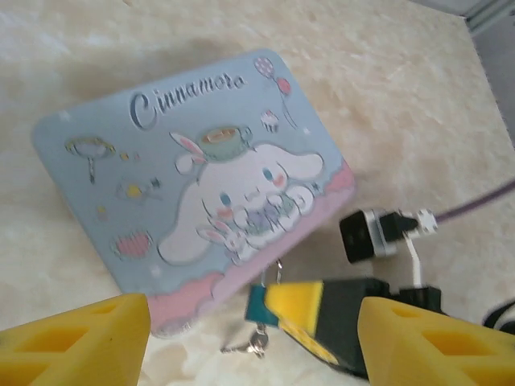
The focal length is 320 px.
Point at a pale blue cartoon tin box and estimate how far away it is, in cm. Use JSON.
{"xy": [201, 169], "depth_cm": 18.3}
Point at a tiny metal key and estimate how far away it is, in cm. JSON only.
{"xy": [251, 343], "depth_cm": 24.5}
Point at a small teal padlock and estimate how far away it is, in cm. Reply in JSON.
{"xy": [258, 305], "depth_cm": 21.4}
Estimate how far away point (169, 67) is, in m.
0.282
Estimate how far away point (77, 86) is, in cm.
24.3
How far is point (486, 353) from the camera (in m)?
0.063
